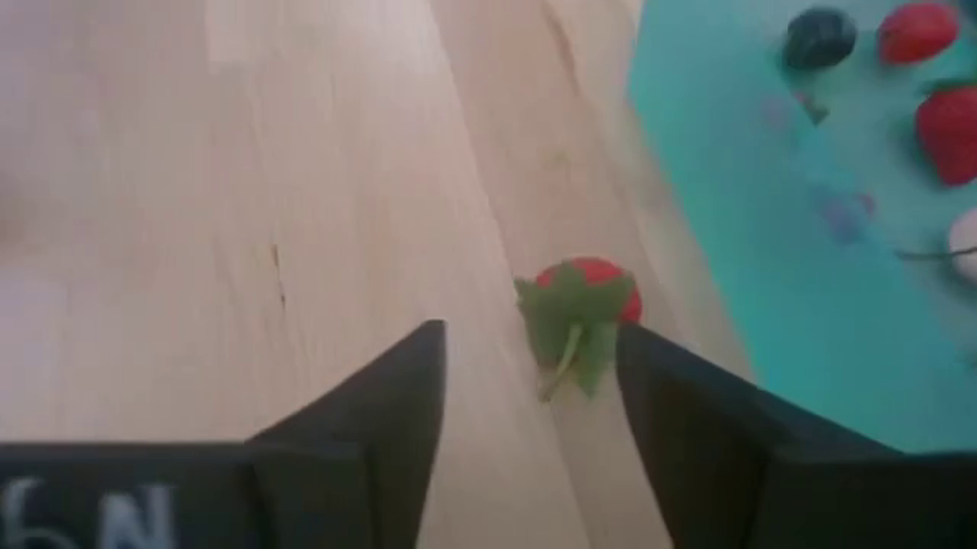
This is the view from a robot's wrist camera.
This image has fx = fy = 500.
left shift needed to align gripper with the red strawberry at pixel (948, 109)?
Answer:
no
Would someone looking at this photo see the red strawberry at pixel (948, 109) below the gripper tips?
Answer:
no
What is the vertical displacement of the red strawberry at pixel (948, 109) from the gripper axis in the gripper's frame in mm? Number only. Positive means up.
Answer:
49
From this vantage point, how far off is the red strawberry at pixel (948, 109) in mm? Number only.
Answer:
177
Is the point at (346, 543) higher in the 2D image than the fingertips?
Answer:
no
